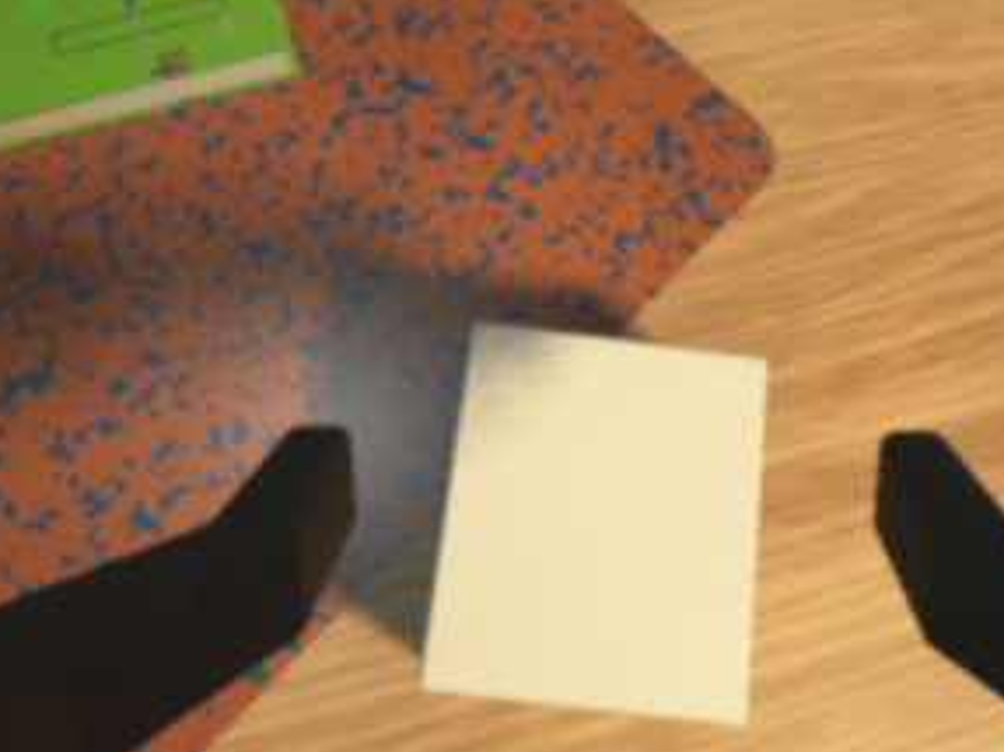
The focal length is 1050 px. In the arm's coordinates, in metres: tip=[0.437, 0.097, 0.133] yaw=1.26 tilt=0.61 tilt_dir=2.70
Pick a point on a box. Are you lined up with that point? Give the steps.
Box: at (599, 526)
Where the gripper would land if lowered straight down: (579, 518)
Error right in the picture ≈ 0.003 m
Error up in the picture ≈ -0.001 m
Picture right, in the arm's axes = (cos(yaw), sin(yaw)) = (cos(1.26), sin(1.26)) = (0.306, 0.952)
Picture up, in the arm's axes = (-sin(yaw), cos(yaw)) = (-0.952, 0.306)
Move = error right × picture right + error up × picture up = 0.003 × (0.306, 0.952) + (-0.001) × (-0.952, 0.306) = (0.002, 0.003) m
New position = tip + move = (0.437, 0.097) + (0.002, 0.003) = (0.439, 0.100) m
Length of the move = √(0.002² + 0.003²) = 0.004 m
Lined up (within 0.02 m)? 0.004 < 0.02, so yes
